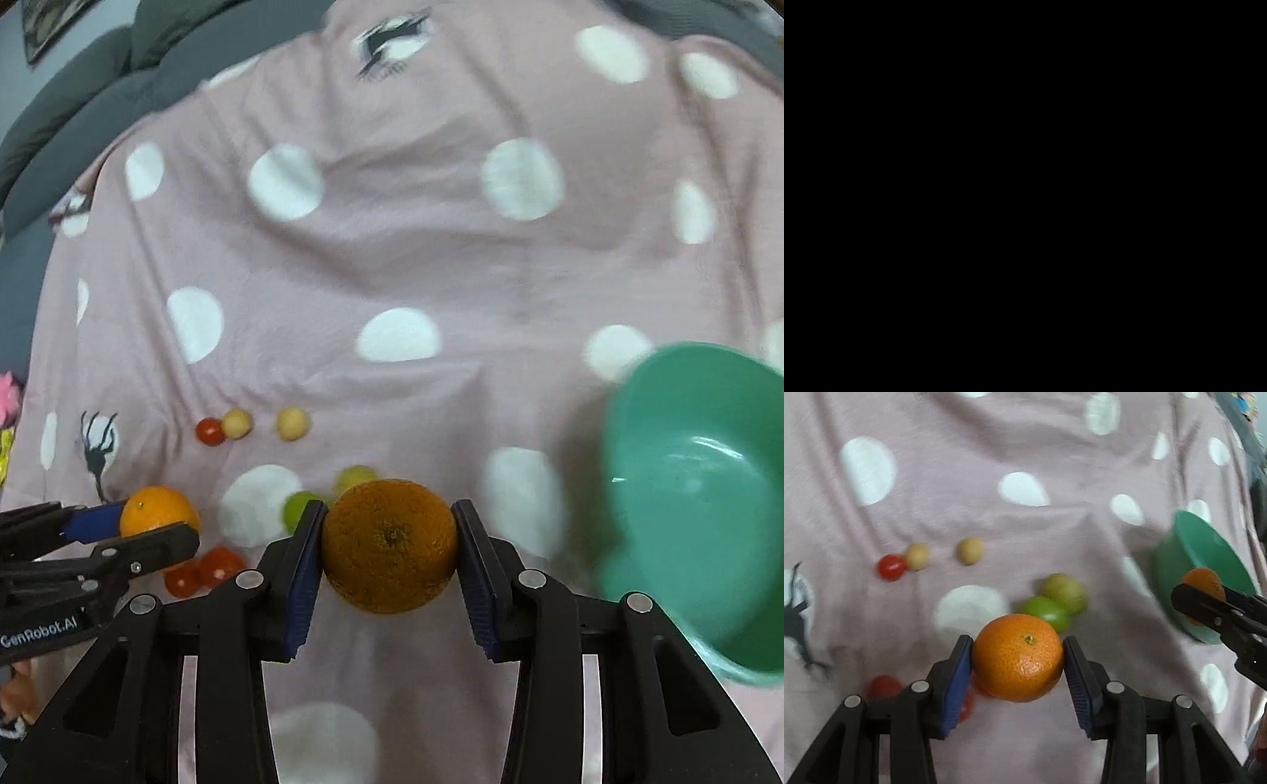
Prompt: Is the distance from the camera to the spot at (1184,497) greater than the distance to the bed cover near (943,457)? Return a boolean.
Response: True

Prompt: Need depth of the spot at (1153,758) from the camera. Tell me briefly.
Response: About 13.1 cm.

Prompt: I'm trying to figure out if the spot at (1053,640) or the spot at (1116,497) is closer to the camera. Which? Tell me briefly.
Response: That would be the spot at (1053,640).

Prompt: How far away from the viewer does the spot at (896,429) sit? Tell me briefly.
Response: It's 18.2 cm away.

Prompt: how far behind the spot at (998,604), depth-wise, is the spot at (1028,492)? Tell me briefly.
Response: 7.4 cm farther.

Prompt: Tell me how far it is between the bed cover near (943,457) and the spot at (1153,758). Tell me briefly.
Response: They're about 35.8 cm apart.

